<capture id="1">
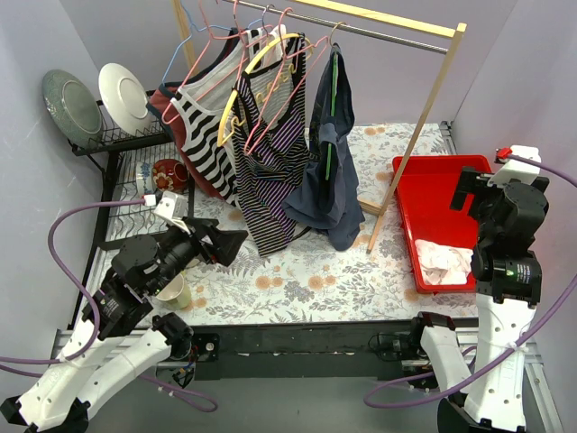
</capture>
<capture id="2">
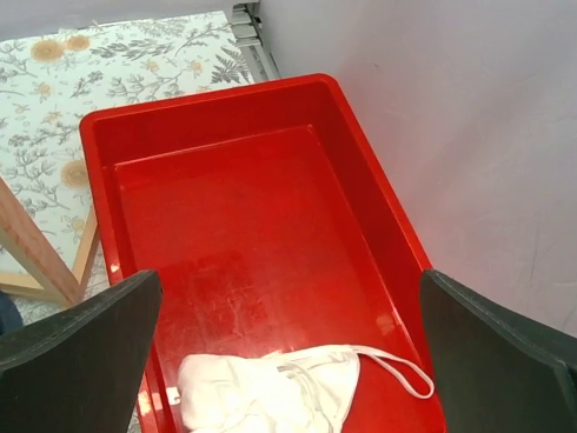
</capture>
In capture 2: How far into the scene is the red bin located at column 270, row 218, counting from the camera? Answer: Around 0.540 meters.
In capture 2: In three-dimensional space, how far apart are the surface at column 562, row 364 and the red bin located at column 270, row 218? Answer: Somewhere around 0.473 meters.
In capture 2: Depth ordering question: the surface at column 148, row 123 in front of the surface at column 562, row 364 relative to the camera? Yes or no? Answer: No.
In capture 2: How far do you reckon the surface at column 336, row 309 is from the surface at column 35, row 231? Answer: Roughly 0.302 meters in a straight line.
